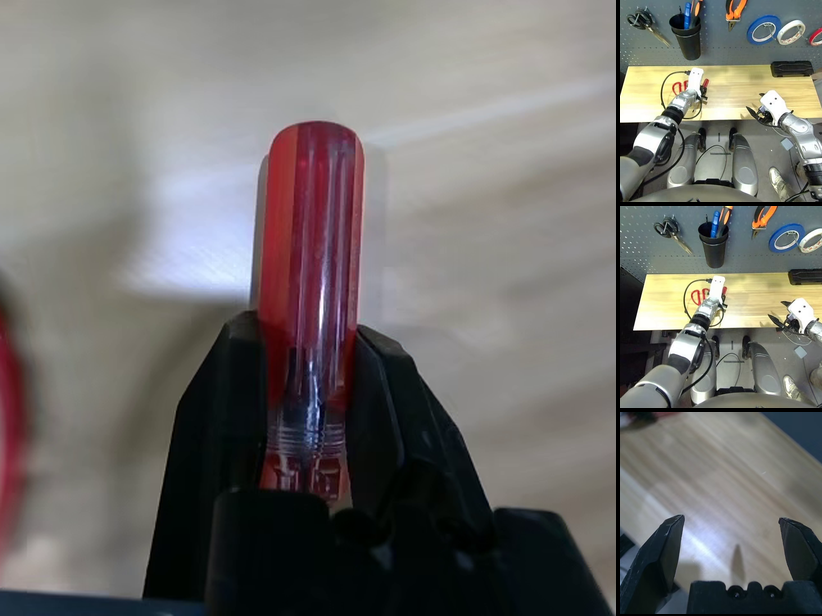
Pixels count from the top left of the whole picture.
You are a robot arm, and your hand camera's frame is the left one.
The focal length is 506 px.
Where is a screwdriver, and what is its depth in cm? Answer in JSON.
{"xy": [309, 256], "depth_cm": 11.2}
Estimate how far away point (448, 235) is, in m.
0.134
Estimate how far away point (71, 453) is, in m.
0.122
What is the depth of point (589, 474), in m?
0.132
